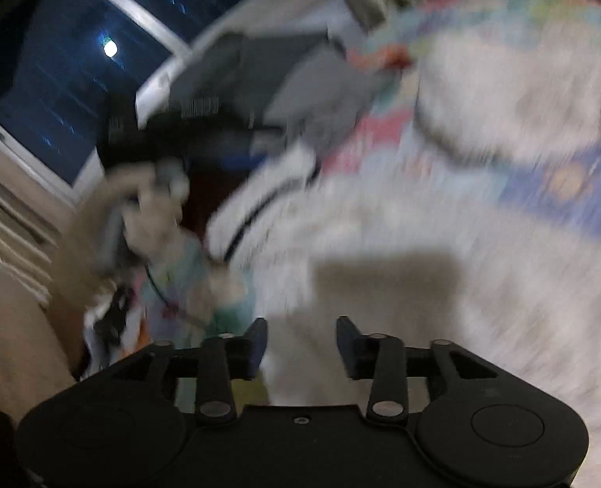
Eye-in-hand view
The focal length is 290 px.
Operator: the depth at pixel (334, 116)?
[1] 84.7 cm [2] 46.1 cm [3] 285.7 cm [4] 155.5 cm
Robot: 2
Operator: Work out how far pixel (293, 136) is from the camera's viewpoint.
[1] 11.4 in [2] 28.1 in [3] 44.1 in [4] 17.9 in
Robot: 4
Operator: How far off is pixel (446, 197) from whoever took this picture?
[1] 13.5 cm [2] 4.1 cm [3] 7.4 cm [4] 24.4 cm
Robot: 4
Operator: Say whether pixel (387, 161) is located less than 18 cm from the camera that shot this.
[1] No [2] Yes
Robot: 1
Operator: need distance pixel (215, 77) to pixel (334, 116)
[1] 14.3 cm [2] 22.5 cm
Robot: 2
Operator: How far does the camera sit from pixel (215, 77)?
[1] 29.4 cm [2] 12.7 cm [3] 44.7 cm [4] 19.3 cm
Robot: 3
